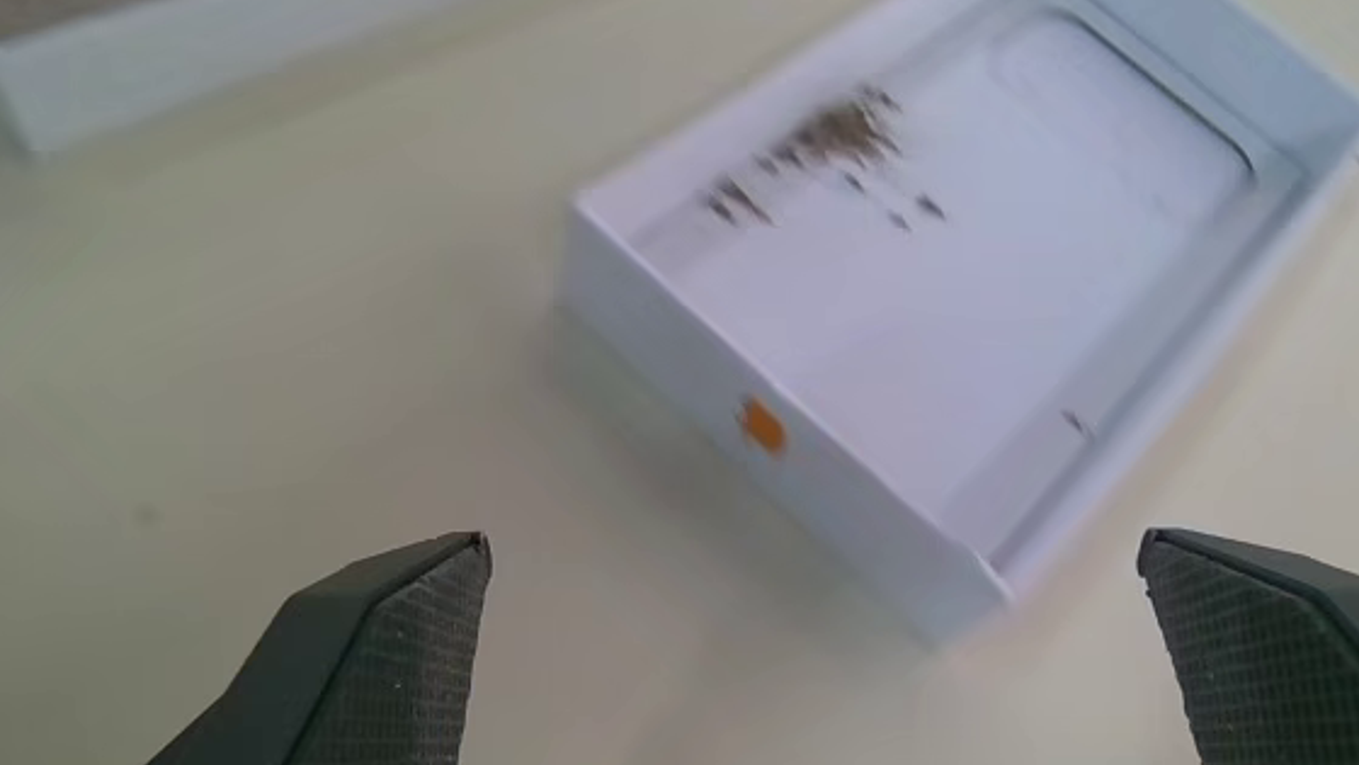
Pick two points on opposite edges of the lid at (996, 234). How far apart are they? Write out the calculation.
Real size ~ 11.5 cm
Edges: (800, 54), (1179, 402)
Size in the image = sqrt((1179 - 800)**2 + (402 - 54)**2) = 515 px
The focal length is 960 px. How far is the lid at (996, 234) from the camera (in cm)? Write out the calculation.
Depth = focal length * real size / size in the image = 960 * 11.5 / 515 = 21.4 cm
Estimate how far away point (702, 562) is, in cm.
17.8
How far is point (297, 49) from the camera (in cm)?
19.6
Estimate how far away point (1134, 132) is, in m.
0.27
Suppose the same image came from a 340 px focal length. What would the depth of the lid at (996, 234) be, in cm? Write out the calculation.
Depth = focal length * real size / size in the image = 340 * 11.5 / 515 = 7.6 cm
